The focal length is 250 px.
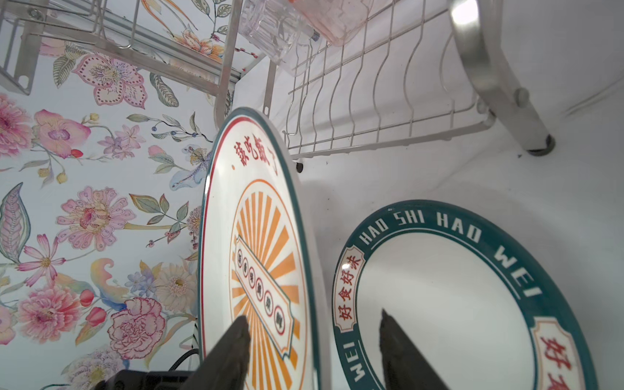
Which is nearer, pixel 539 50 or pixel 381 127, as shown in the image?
pixel 539 50

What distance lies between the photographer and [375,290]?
10.22 inches

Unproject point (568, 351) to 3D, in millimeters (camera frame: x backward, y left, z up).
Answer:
(-139, -143, -81)

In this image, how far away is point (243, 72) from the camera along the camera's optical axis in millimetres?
788

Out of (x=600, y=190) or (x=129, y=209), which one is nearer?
(x=600, y=190)

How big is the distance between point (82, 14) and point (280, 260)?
838 millimetres

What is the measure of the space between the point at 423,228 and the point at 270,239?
0.496 feet

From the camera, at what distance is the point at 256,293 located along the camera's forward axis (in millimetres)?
155

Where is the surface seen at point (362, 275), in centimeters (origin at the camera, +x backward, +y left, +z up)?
(-27.1, -5.5, -8.2)

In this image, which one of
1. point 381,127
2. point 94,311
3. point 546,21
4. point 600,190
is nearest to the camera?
point 600,190

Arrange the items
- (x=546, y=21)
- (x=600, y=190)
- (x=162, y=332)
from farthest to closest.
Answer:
(x=162, y=332), (x=546, y=21), (x=600, y=190)

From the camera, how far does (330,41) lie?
29.4 centimetres

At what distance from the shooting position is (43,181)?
1.864 ft

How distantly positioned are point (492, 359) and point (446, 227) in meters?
0.090

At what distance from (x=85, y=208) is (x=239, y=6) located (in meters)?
0.607

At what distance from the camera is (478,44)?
100mm

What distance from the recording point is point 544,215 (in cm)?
17.3

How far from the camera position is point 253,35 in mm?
308

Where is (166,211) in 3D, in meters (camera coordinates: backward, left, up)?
(-0.723, 0.427, -0.043)

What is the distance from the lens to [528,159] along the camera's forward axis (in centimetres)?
18.3

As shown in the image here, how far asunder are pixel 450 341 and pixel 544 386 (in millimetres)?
58

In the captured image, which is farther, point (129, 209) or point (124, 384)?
point (129, 209)

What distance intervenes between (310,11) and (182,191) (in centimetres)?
65.2
